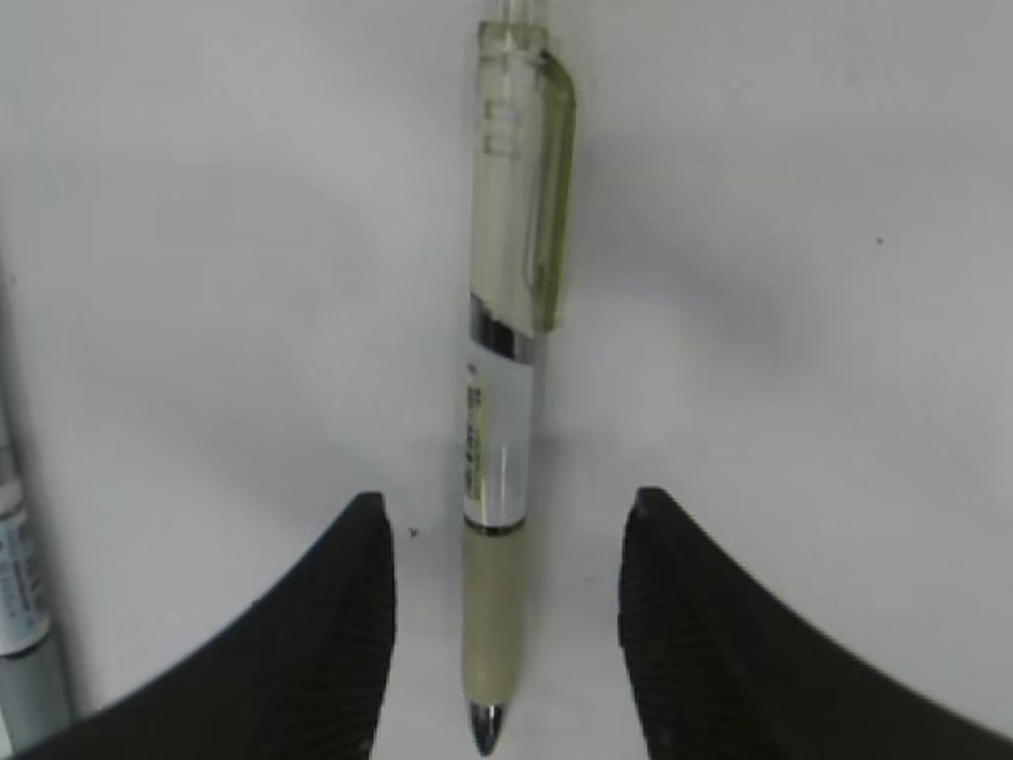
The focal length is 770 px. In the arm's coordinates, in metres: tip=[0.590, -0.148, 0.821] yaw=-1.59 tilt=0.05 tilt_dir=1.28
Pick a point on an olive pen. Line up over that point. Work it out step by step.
Olive pen: at (507, 412)
Where the gripper would land: (505, 459)
Gap right in the image ≈ 0.001 m
Gap up in the image ≈ 0.008 m
Image right, in the arm's axes = (cos(yaw), sin(yaw)) = (cos(-1.59), sin(-1.59)) = (-0.019, -1.000)
Image up, in the arm's axes = (-sin(yaw), cos(yaw)) = (1.000, -0.019)
Move = gap right * image right + gap up * image up = 0.001 * (-0.019, -1.000) + 0.008 * (1.000, -0.019) = (0.008, -0.001) m
New position = tip + move = (0.590, -0.148) + (0.008, -0.001) = (0.598, -0.149) m
Distance to move = sqrt(0.008^2 + (-0.001)^2) = 0.008 m
Lined up already (within 0.02 m)? 0.008 < 0.02, so yes
